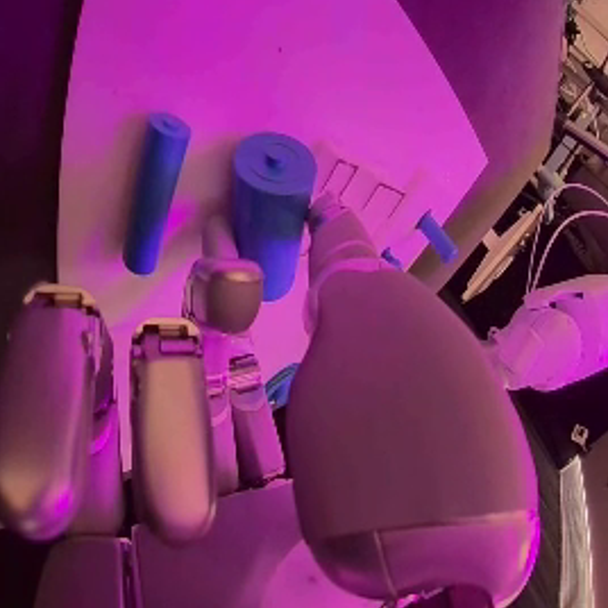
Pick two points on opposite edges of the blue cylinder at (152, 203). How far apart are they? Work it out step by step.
Physical span: about 4.9 cm
Edges: (138, 273), (171, 115)
Span in pixels = sqrt((171 - 138)^2 + (273 - 115)^2) = 161 px
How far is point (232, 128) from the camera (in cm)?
10.9
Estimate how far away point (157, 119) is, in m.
0.084
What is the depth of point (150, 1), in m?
0.063
